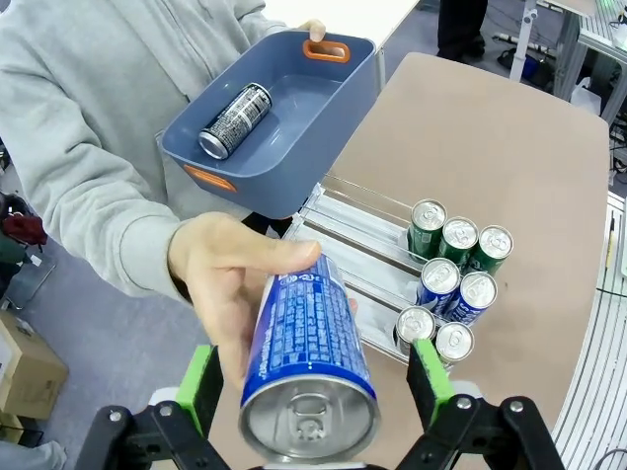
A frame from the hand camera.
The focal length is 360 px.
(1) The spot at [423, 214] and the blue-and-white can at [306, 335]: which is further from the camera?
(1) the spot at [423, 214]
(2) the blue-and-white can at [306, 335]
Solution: 1
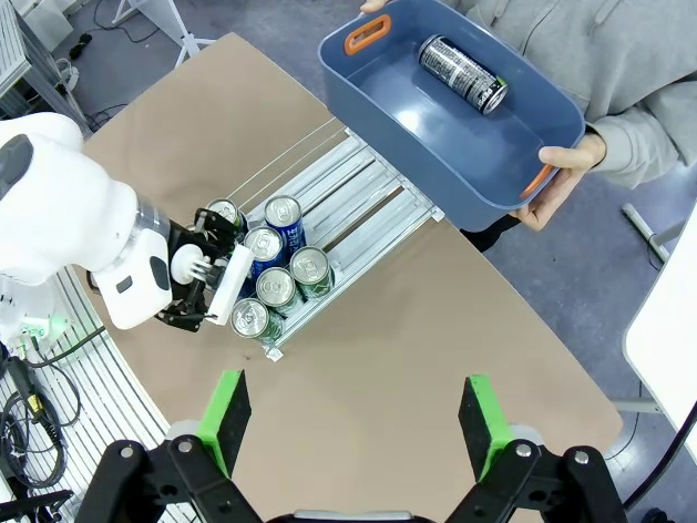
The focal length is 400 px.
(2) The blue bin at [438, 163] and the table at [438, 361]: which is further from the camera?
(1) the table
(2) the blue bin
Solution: 1
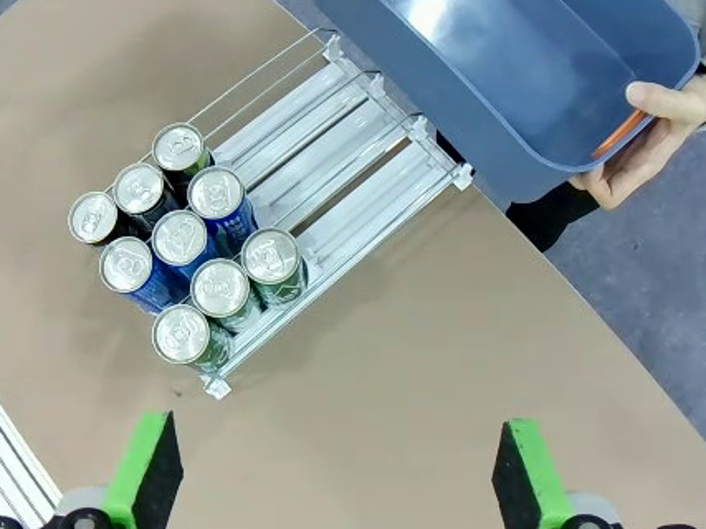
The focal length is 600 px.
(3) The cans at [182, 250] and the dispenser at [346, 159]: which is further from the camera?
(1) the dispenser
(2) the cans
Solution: 1
